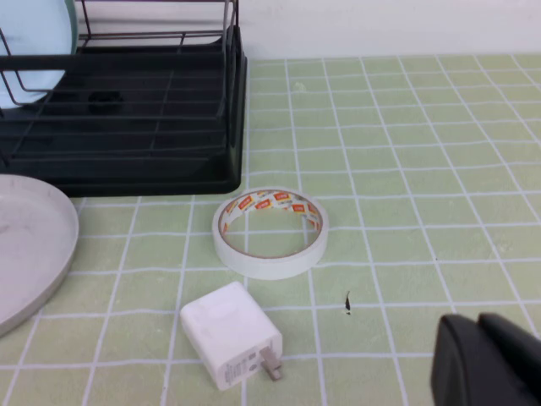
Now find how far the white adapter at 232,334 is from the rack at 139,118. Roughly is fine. 29 centimetres
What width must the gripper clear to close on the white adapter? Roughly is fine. 5 centimetres
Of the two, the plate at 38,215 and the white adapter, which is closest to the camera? the white adapter
